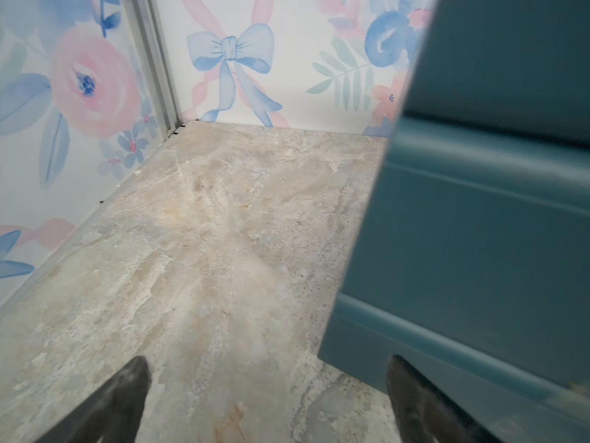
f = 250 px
How much distance separates the camera from point x=36, y=260? Use mm. Format: JSON
=> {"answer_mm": 240}
Please estimate how far point x=212, y=283 lies from point x=307, y=198. Use mm. Format: JSON
=> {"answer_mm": 138}
how far away is point x=212, y=283 from the camera in this shot
Use mm. Format: JSON
=> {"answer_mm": 196}
Next, the distance between point x=472, y=267 and point x=36, y=260. Use mm. Format: JSON
=> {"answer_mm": 371}
how far away is point x=0, y=177 from the camera in this shot
Use mm. Format: JSON
=> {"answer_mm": 206}
